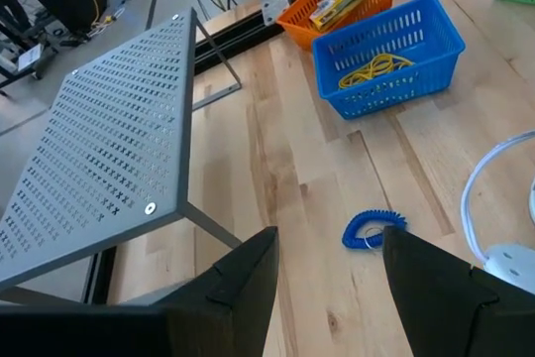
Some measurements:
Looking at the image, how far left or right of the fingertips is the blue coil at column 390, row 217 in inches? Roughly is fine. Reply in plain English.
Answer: The left-right offset of the blue coil at column 390, row 217 with respect to the end effector is 3 inches to the right.
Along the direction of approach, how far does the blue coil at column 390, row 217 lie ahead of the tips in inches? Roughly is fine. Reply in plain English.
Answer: The along-axis distance from the fingertips to the blue coil at column 390, row 217 works out to 7 inches.
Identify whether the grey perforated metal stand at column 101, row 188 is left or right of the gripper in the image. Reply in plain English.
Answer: Horizontally, the grey perforated metal stand at column 101, row 188 is offset from the gripper to the left.
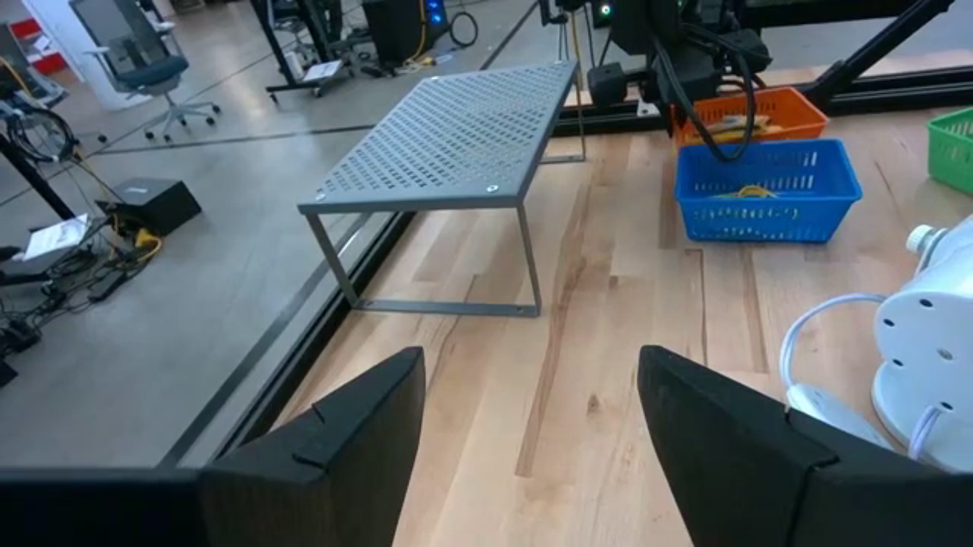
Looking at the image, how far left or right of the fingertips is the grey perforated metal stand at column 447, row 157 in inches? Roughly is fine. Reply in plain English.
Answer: The left-right offset of the grey perforated metal stand at column 447, row 157 with respect to the end effector is 2 inches to the left.
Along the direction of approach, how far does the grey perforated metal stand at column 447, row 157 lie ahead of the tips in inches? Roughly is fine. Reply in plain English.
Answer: The along-axis distance from the fingertips to the grey perforated metal stand at column 447, row 157 works out to 15 inches.
